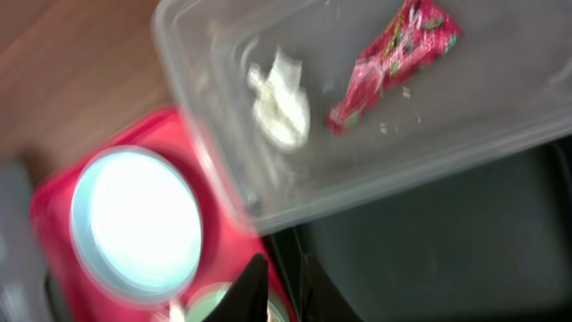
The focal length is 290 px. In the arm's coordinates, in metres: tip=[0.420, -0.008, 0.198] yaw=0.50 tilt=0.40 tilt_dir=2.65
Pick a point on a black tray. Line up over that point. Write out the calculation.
Black tray: pixel (448, 253)
Spot straight below the gripper: (330, 177)
Gap right in the image ~ 0.113 m
Gap up in the image ~ -0.069 m
Image right, in the arm's axes = (cos(yaw), sin(yaw)) = (cos(0.50), sin(0.50)) = (0.878, 0.479)
Image up, in the arm's axes = (-sin(yaw), cos(yaw)) = (-0.479, 0.878)
Move = gap right * image right + gap up * image up = 0.113 * (0.878, 0.479) + (-0.069) * (-0.479, 0.878) = (0.132, -0.006) m
Target = tip + move = (0.420, -0.008) + (0.132, -0.006) = (0.552, -0.014) m
Distance to move = sqrt(0.132**2 + (-0.006)**2) = 0.132 m
Lined up to begin with (within 0.02 m)? 0.132 >= 0.02, so no
